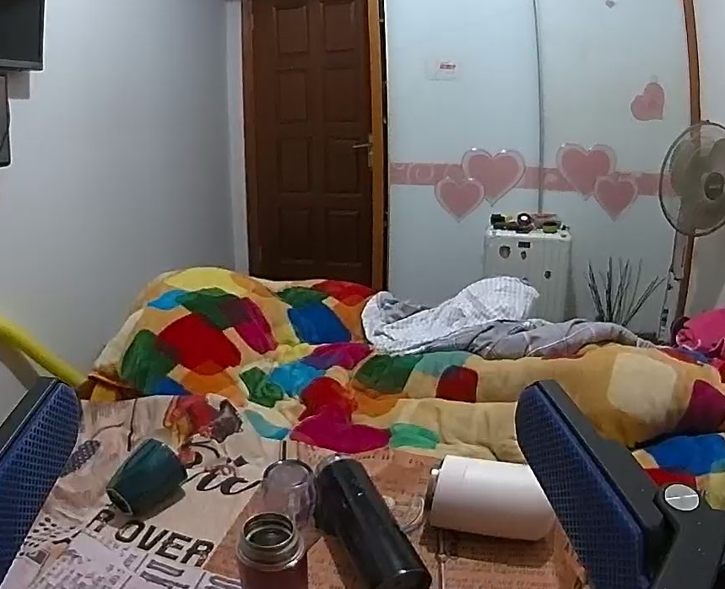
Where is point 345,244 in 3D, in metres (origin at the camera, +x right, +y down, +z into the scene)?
(-0.101, -0.302, 3.139)

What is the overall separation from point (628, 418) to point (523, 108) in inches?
68.94

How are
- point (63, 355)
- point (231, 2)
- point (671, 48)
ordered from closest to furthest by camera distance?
1. point (63, 355)
2. point (671, 48)
3. point (231, 2)

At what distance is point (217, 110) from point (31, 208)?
5.285ft

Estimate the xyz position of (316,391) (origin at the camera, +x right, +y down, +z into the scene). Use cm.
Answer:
(-8.6, 19.1, 100.9)

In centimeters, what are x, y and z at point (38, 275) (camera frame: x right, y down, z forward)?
(-112.3, -4.4, 157.2)

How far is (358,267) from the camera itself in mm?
3158

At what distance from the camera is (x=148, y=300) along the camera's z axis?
1214 mm

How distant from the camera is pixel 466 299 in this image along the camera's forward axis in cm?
132.1

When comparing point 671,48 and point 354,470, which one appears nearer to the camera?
point 354,470

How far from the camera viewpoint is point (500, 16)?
2068 millimetres

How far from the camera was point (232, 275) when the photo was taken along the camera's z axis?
1.374 meters

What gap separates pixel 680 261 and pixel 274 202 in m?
2.316

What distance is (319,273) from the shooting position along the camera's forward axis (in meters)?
3.232

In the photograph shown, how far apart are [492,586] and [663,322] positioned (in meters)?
1.979

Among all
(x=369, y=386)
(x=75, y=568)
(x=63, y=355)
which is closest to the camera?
(x=75, y=568)

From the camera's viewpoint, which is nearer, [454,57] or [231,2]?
[454,57]

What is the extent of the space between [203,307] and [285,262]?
2.132m

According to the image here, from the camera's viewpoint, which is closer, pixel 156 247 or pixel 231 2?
pixel 156 247

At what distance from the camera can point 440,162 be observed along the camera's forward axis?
91.50 inches

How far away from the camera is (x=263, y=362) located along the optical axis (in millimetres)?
1134

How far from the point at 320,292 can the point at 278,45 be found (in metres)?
2.110

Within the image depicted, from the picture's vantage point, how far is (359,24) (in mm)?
2751
